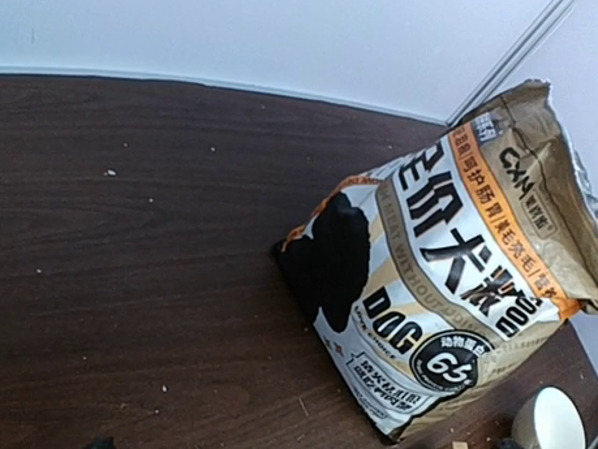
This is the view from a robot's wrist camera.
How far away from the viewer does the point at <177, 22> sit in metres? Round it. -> 0.54 meters
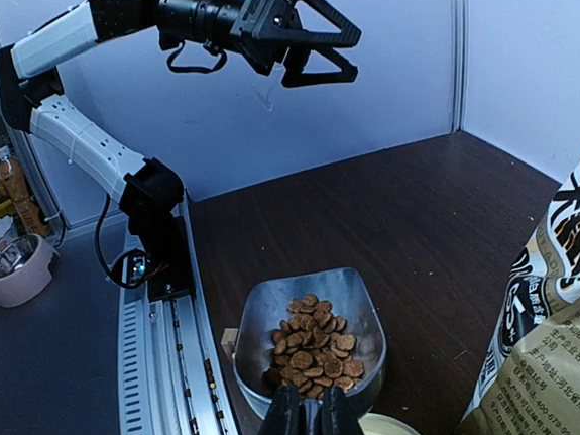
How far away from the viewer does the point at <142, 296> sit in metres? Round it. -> 0.45 meters
